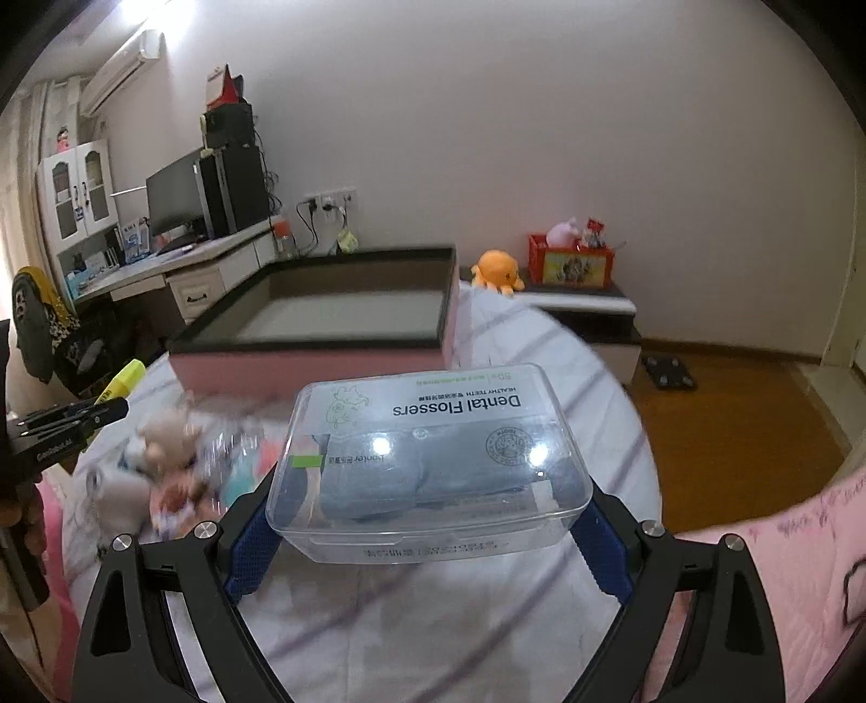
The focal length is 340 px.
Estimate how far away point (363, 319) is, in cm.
37.9
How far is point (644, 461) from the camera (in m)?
0.191
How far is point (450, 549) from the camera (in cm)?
8.6
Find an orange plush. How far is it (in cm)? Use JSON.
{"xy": [496, 271], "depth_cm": 112.7}
